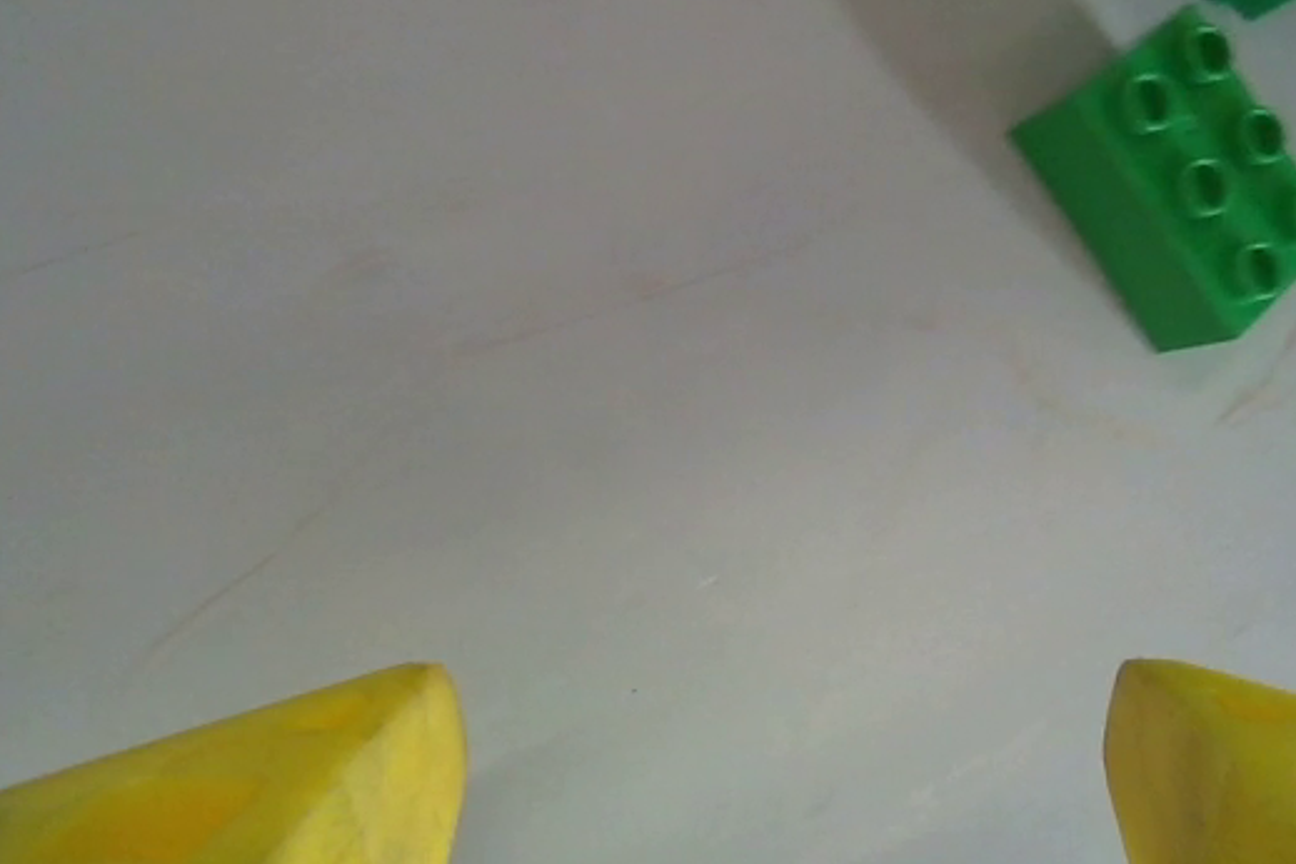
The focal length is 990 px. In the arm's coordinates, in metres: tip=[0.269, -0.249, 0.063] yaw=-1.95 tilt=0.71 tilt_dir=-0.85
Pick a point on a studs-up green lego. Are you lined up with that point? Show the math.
Studs-up green lego: at (1179, 186)
Going straight down, the gripper lands at: (660, 653)
Gap right in the image ≈ 0.075 m
Gap up in the image ≈ 0.069 m
Image right, in the arm's axes = (cos(yaw), sin(yaw)) = (cos(-1.95), sin(-1.95)) = (-0.370, -0.929)
Image up, in the arm's axes = (-sin(yaw), cos(yaw)) = (0.929, -0.370)
Move = gap right * image right + gap up * image up = 0.075 * (-0.370, -0.929) + 0.069 * (0.929, -0.370) = (0.036, -0.095) m
Goal = tip + move = (0.269, -0.249) + (0.036, -0.095) = (0.305, -0.344) m
Length of the move = sqrt(0.036^2 + (-0.095)^2) = 0.102 m
Lined up (within 0.02 m)? 0.102 >= 0.02, so no
